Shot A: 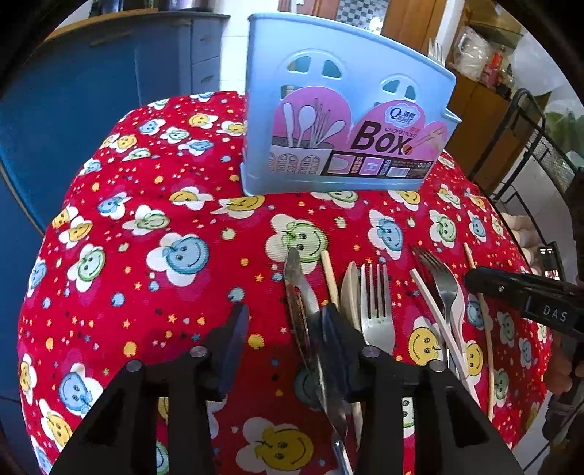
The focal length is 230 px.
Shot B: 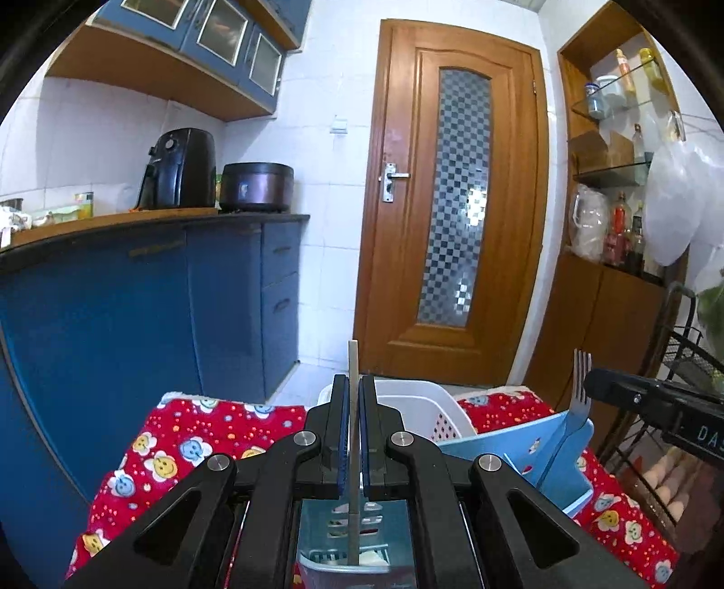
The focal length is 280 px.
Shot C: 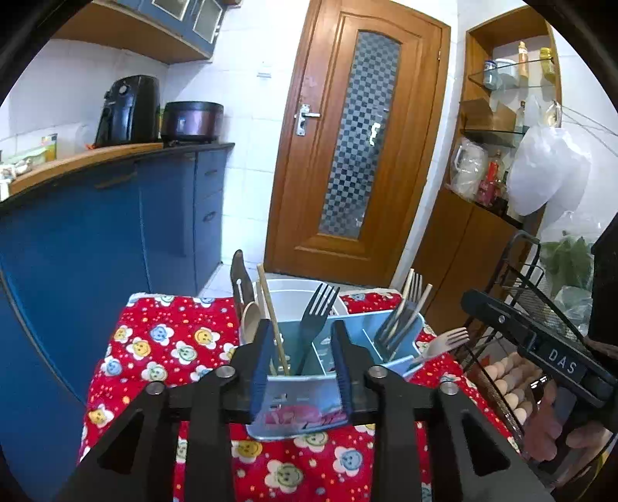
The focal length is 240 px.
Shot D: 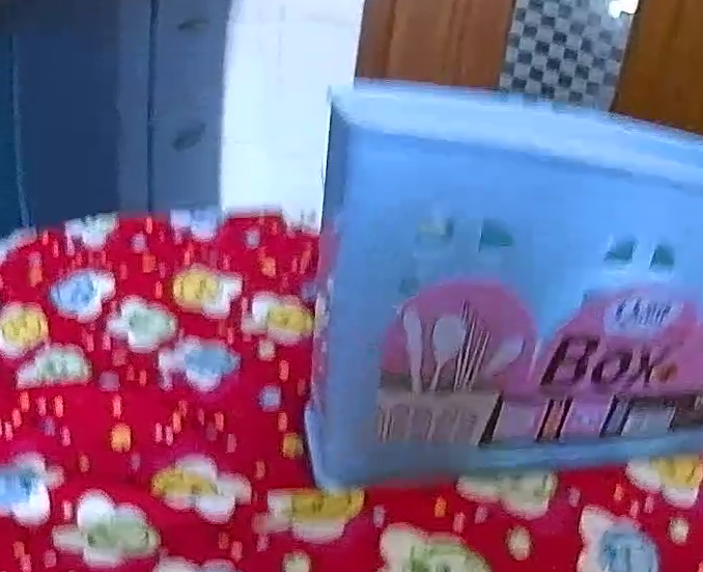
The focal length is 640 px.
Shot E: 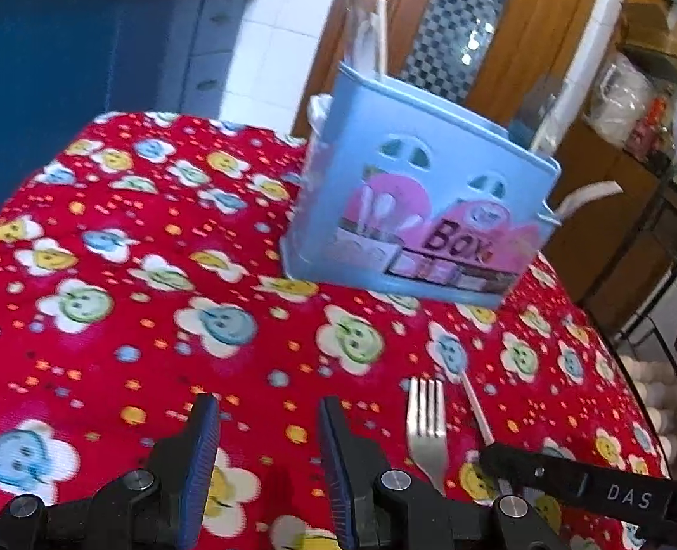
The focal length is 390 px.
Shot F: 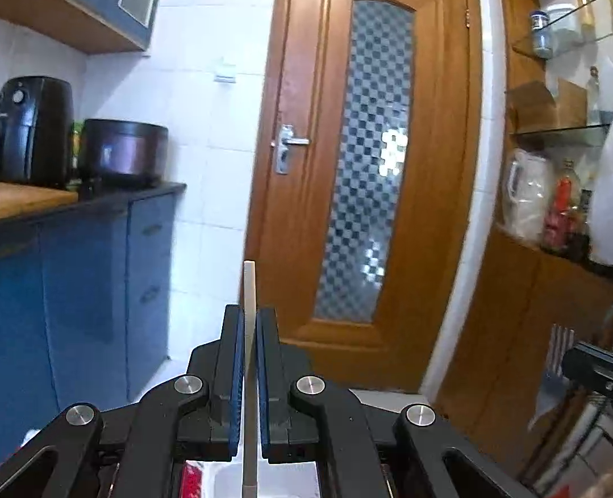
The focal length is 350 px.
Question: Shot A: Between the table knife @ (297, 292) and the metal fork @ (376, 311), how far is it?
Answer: Approx. 5.1 cm

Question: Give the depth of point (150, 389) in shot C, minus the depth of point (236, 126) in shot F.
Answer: -117.1 cm

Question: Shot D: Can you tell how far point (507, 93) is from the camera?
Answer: Approx. 134.0 cm

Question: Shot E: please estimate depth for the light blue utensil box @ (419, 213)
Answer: Approx. 23.2 cm

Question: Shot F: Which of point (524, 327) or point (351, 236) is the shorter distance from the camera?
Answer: Point (524, 327)

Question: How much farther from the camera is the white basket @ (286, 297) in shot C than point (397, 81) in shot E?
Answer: 12.3 cm

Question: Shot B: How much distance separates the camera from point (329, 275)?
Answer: Approx. 134.3 cm

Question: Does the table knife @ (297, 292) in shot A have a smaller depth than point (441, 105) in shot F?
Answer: Yes

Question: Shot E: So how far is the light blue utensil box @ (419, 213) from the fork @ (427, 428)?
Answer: Approx. 12.3 cm

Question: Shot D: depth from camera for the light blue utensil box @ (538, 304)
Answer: Approx. 20.0 cm

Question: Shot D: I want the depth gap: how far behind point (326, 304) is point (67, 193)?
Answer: Approx. 61.8 cm

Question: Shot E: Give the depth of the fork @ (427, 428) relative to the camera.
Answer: Approx. 19.7 cm

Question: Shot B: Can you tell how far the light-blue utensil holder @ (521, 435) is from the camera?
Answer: Approx. 13.9 cm

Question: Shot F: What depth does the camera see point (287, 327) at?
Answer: Approx. 139.6 cm

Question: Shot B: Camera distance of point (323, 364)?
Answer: Approx. 150.7 cm

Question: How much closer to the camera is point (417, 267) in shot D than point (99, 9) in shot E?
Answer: 26.6 cm

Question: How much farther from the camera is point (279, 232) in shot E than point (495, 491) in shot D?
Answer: 8.6 cm

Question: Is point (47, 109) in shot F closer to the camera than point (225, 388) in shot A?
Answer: No

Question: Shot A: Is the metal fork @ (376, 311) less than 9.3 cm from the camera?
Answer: No

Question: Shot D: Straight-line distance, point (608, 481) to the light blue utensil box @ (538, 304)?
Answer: Approx. 8.4 cm

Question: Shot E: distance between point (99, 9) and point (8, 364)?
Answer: Approx. 64.8 cm

